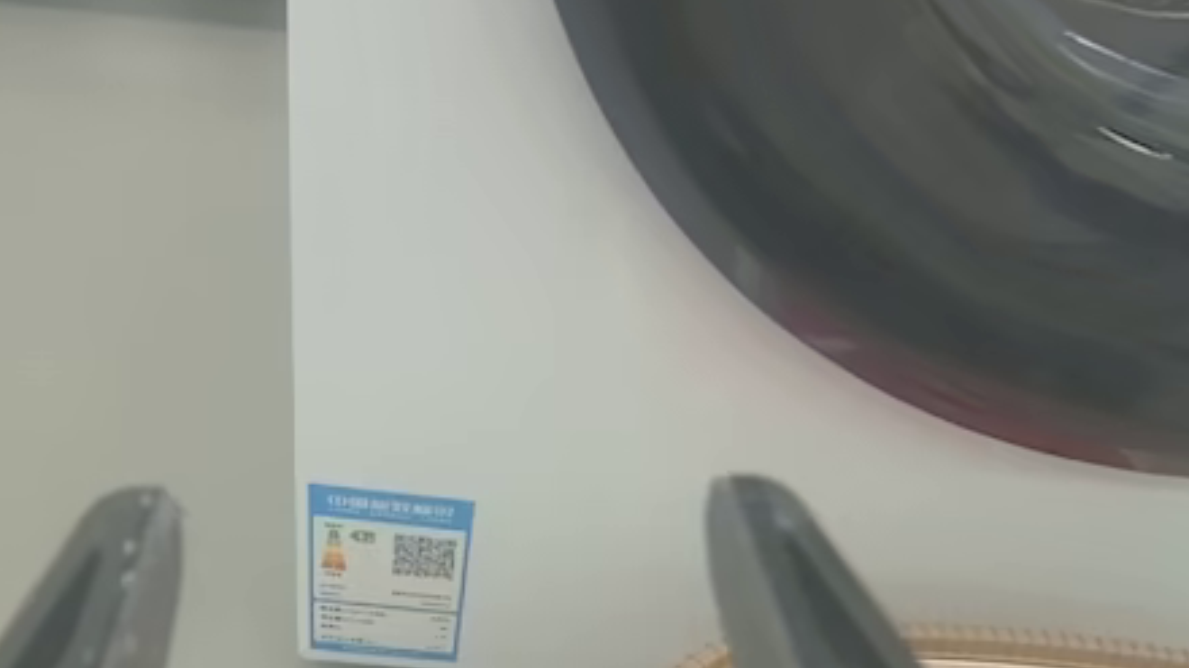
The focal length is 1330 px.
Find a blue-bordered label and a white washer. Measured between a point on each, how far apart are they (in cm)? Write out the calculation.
Blue-bordered label: at (390, 536), depth: about 55.1 cm
White washer: at (666, 320), depth: about 46.3 cm
Offset in the image plane: about 13.1 cm
Depth offset = 55.1 - 46.3 = 8.8 cm
Straight-line distance = sqrt(offset in the image plane^2 + depth offset^2) = sqrt(13.1^2 + 8.8^2) = 15.8 cm
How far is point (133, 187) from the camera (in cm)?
93.8
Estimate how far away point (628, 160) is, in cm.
42.0
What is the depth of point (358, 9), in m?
0.395
